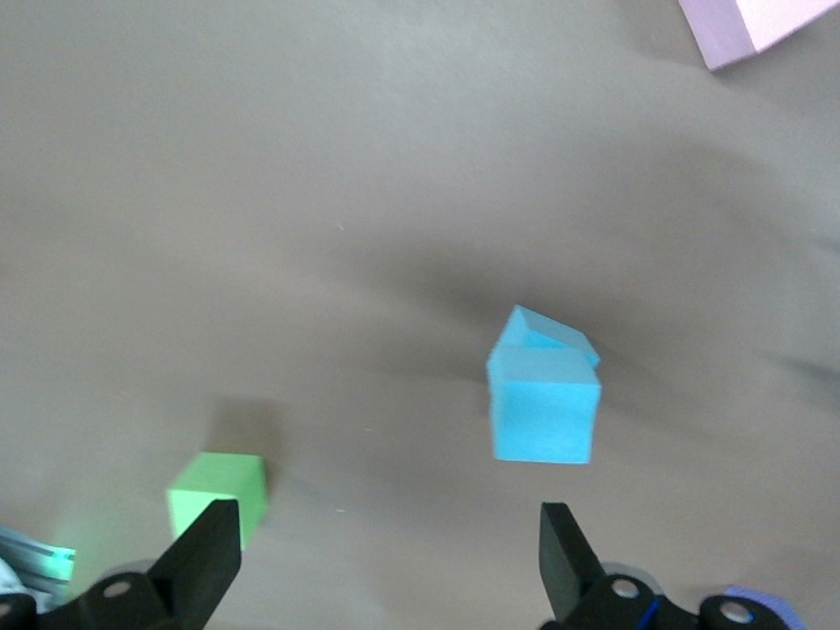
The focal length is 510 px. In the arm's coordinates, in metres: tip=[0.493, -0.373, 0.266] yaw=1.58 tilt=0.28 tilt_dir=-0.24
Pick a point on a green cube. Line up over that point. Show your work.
Green cube: at (214, 475)
Spot straight below the gripper: (434, 277)
Error right in the image ≈ -0.201 m
Error up in the image ≈ -0.175 m
Image right, in the arm's axes = (cos(yaw), sin(yaw)) = (cos(1.58), sin(1.58)) = (-0.009, 1.000)
Image up, in the arm's axes = (-sin(yaw), cos(yaw)) = (-1.000, -0.009)
Move = error right × image right + error up × image up = -0.201 × (-0.009, 1.000) + (-0.175) × (-1.000, -0.009) = (0.177, -0.199) m
Goal = tip + move = (0.493, -0.373) + (0.177, -0.199) = (0.670, -0.572) m
Distance to move = √(0.177² + (-0.199)²) = 0.266 m
Lined up to begin with (within 0.02 m)? 0.266 ≥ 0.02, so no
